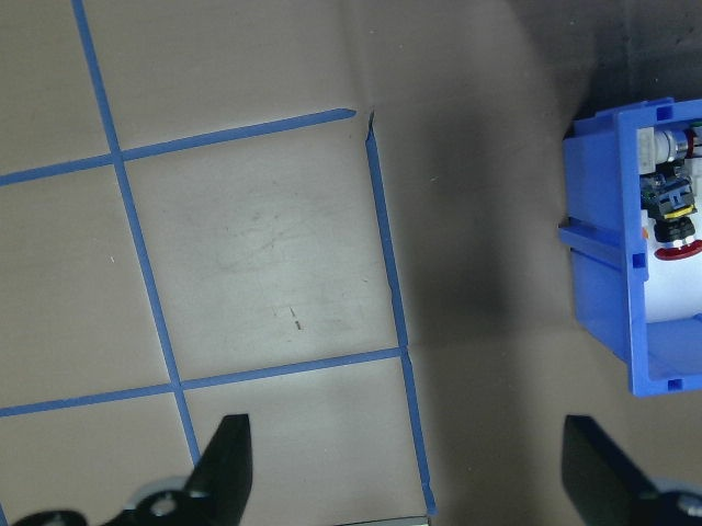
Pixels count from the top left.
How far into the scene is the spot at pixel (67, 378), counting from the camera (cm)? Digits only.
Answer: 53.4
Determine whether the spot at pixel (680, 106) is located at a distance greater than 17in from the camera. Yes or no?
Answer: No.
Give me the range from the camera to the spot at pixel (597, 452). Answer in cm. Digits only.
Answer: 11.8
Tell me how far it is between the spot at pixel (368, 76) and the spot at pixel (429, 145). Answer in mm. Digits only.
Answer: 84
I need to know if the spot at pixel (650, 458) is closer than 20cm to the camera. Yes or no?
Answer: No.
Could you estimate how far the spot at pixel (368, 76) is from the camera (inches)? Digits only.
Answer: 18.1
